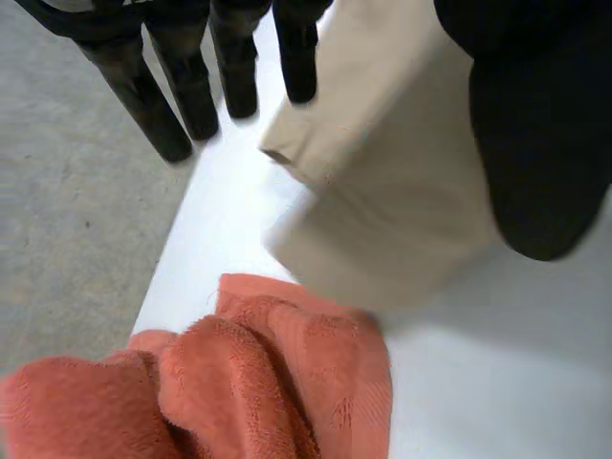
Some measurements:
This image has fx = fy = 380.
**If I'm looking through this camera, how far away is the surface at (491, 348)?
Options: 137 mm | 267 mm | 521 mm**
137 mm

**If I'm looking through this camera, how far away is the surface at (179, 391)?
Options: 180 mm | 109 mm**
180 mm

**If I'm looking through this camera, how far away is the surface at (248, 439)?
Options: 553 mm | 160 mm | 242 mm | 366 mm**
160 mm

